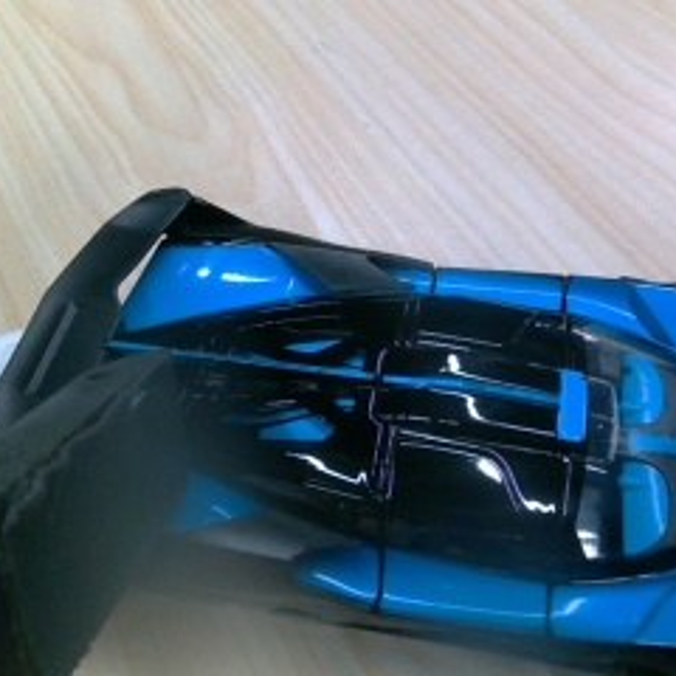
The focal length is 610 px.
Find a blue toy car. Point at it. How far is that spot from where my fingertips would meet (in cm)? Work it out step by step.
Where the fingertips would meet: at (470, 372), depth ~ 11.2 cm
Blue toy car: at (485, 437), depth ~ 8.8 cm
Forward = object depth - fingertip depth = 8.8 - 11.2 = -2.4 cm
Right of the fingertips ~ 0.0 cm
Down from the fingertips ~ 0.8 cm
Total distance = sqrt(forward**2 + right**2 + down**2) = sqrt((-2.4)**2 + 0.0**2 + 0.8**2) = 2.5 cm
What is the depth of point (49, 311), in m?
0.11
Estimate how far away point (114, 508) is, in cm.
6.8
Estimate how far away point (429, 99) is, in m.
0.18
